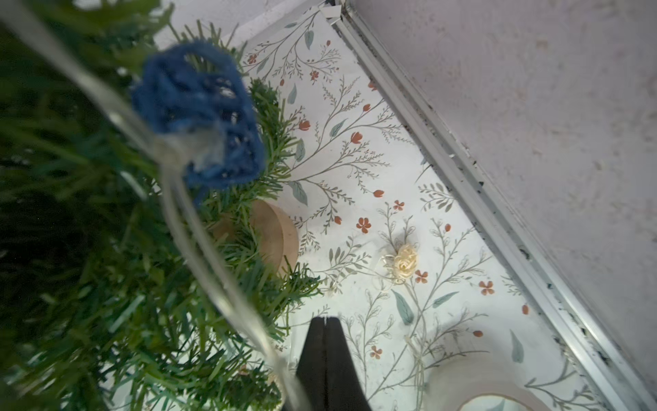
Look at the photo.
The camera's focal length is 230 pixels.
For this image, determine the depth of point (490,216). Roughly 27.9 centimetres.
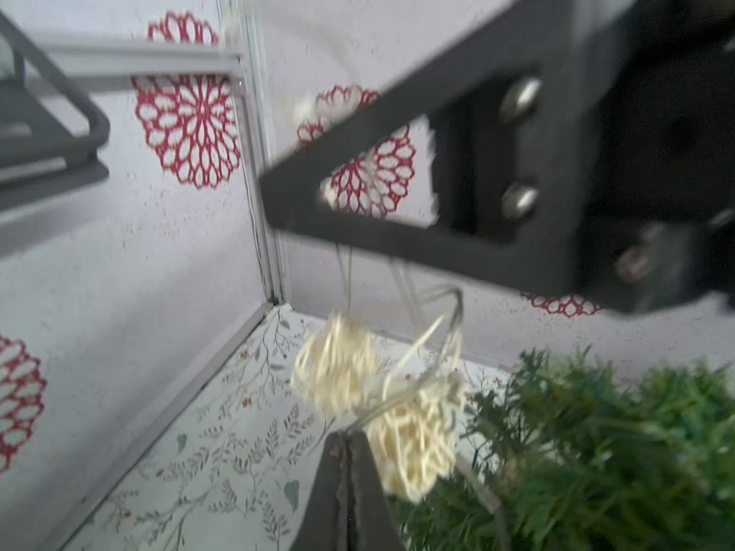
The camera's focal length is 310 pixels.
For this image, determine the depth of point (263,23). Roughly 44.0 centimetres.
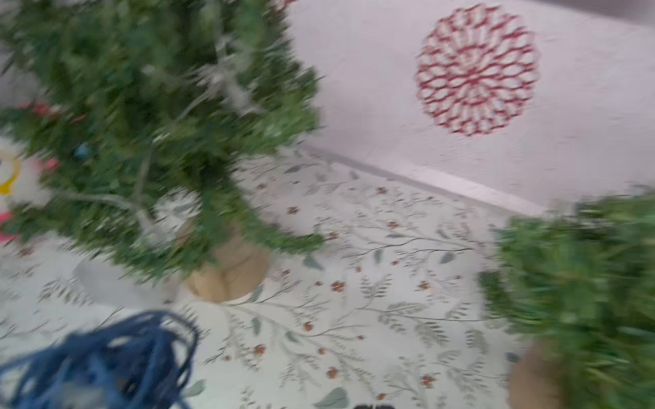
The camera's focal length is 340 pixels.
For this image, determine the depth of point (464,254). Roughly 46.0 centimetres.
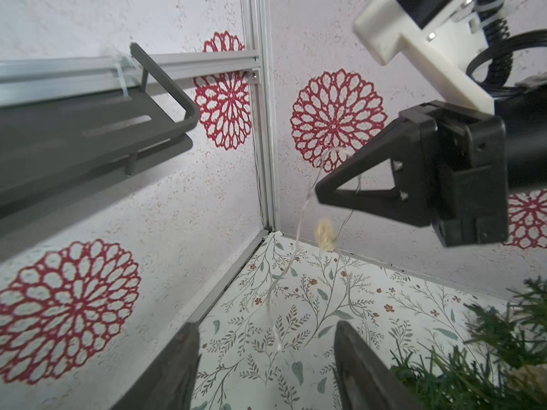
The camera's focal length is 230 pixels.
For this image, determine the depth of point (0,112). Roughly 17.6 centimetres.
